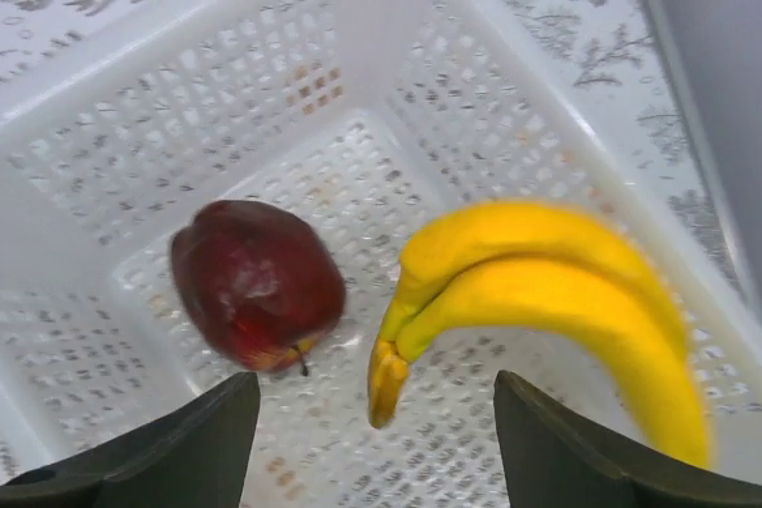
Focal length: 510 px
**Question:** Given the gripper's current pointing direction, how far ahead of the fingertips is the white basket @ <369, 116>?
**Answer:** Roughly 22.5 centimetres.

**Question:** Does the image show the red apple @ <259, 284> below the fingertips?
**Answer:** No.

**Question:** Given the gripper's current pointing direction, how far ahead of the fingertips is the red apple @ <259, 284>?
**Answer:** Roughly 7.6 centimetres.

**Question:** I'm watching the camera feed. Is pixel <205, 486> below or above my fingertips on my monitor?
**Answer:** Below.

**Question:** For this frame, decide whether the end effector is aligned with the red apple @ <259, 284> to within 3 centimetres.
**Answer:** No.

